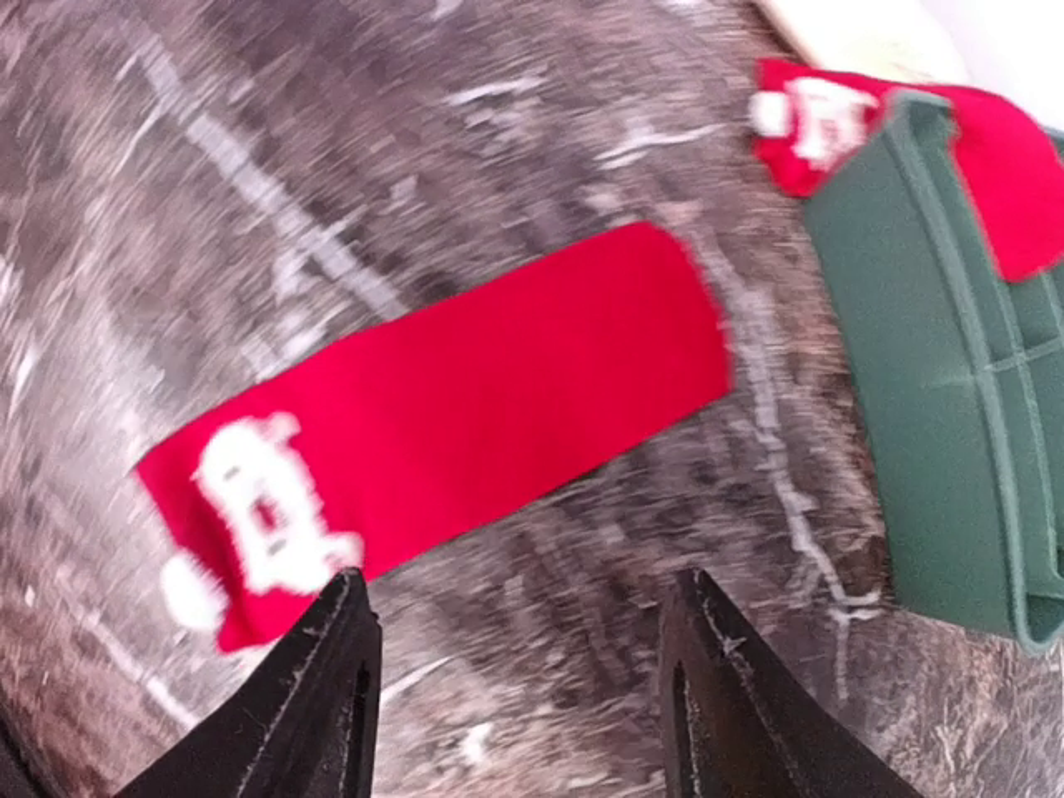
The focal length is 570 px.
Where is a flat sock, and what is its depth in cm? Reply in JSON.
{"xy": [458, 416], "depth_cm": 19.7}
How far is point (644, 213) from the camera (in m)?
0.230
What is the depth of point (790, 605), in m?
0.214
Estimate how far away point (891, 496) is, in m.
0.216
